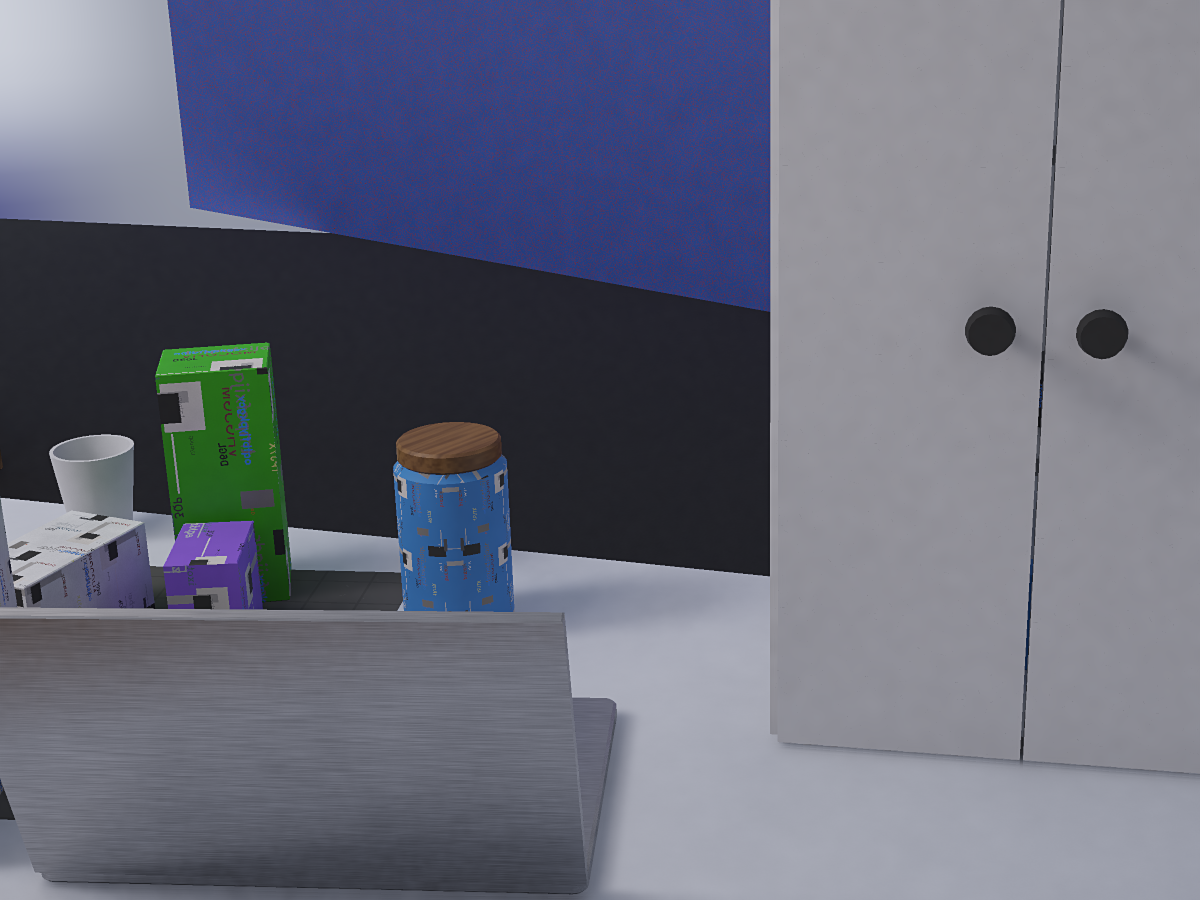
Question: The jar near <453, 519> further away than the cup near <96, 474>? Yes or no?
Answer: no

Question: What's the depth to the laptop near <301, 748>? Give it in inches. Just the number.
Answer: 36.1

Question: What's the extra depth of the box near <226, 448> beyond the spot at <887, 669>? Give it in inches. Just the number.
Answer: 8.7

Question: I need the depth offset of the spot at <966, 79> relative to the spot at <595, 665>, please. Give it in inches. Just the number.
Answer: -10.8

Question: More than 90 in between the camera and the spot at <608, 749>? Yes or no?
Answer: no

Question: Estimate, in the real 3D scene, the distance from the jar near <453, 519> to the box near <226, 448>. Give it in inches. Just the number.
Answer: 7.7

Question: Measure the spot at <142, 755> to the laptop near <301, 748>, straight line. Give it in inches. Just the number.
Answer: 3.4

